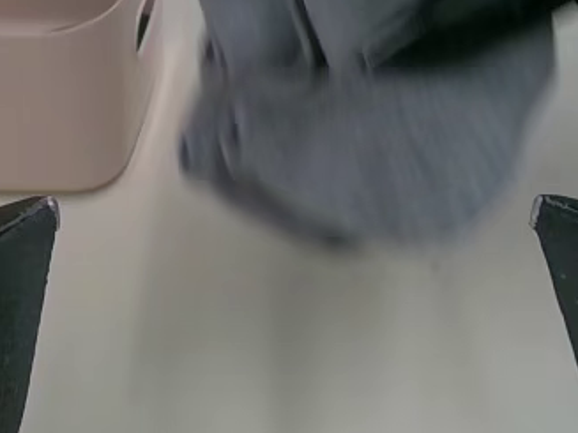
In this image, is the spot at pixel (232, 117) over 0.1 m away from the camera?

yep

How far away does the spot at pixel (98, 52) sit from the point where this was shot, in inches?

around 11.0 in

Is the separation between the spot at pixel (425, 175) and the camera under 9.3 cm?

nope

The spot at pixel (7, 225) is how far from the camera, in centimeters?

around 7.8 cm

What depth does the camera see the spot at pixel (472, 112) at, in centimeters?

around 19.2 cm

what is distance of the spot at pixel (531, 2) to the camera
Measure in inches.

around 7.1 in

